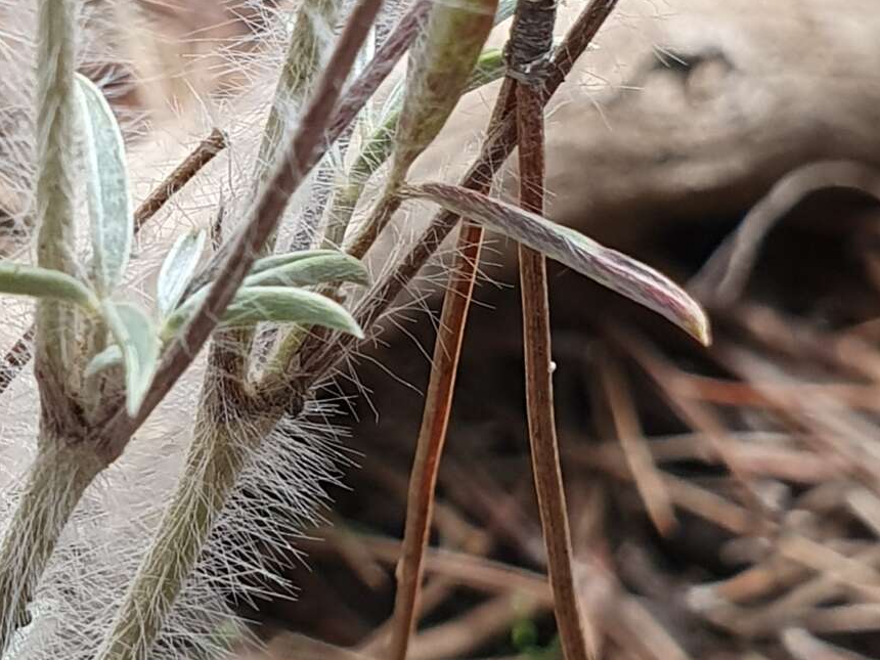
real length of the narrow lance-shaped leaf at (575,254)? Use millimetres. roughly 20 millimetres
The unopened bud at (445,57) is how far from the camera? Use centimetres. roughly 14 centimetres
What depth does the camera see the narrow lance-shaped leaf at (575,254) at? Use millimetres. roughly 145 millimetres
